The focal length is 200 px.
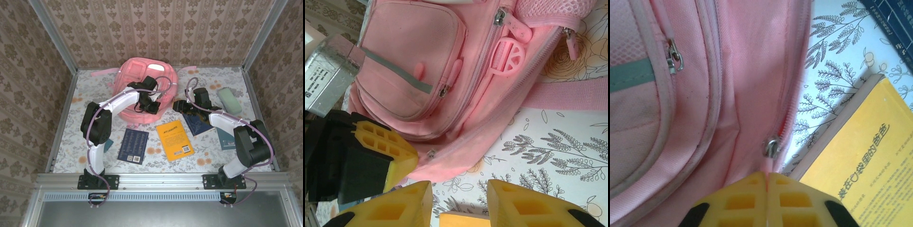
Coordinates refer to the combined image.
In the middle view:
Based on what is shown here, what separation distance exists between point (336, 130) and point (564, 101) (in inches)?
7.44

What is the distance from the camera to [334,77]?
0.387 ft

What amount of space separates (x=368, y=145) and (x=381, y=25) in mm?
234

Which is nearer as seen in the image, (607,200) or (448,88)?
(607,200)

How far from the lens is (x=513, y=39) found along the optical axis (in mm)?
173

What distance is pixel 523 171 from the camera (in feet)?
0.605

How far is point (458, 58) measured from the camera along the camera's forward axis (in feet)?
0.706

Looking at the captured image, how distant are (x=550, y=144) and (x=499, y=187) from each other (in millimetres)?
113

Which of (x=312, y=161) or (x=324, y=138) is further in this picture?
(x=324, y=138)

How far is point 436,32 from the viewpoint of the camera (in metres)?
0.225

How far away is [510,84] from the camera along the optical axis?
0.554ft

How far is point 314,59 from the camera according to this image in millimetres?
109

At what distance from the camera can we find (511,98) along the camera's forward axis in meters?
0.169

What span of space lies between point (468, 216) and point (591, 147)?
13.1 centimetres

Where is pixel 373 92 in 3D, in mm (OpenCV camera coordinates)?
(-124, -31, 295)

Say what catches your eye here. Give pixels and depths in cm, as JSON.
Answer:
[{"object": "pink strap", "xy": [577, 97], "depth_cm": 16.5}]

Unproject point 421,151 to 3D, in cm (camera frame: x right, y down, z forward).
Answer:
(-4.1, 4.4, 23.0)

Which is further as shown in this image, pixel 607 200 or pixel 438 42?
pixel 438 42
